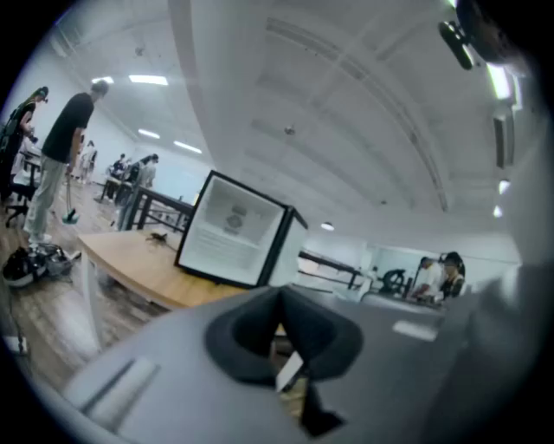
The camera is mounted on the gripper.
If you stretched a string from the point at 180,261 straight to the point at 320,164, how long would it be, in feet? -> 12.2 feet
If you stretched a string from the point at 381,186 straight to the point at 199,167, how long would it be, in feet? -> 19.8 feet
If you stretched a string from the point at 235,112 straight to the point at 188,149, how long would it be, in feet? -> 10.4 feet
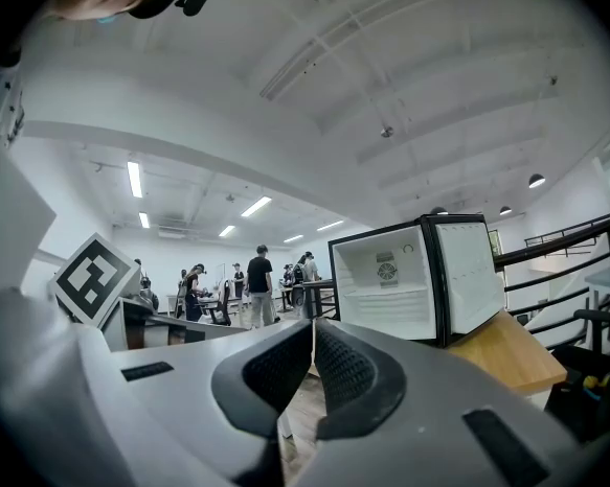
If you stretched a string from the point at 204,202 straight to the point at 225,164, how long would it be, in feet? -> 9.8 feet
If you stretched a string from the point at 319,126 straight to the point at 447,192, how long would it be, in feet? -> 12.2 feet
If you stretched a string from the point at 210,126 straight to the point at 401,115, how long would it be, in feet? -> 8.8 feet
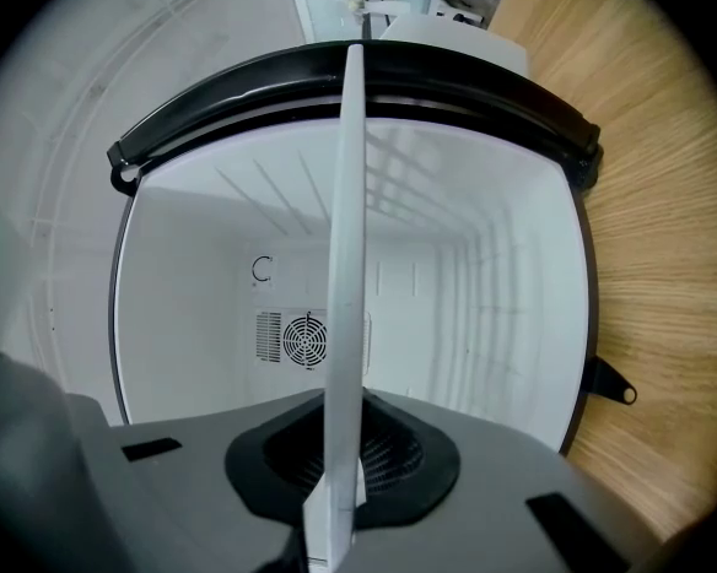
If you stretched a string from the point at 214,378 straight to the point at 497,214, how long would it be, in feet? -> 1.4 feet
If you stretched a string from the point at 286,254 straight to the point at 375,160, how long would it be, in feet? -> 0.7 feet
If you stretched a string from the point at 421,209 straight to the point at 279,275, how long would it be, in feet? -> 0.8 feet
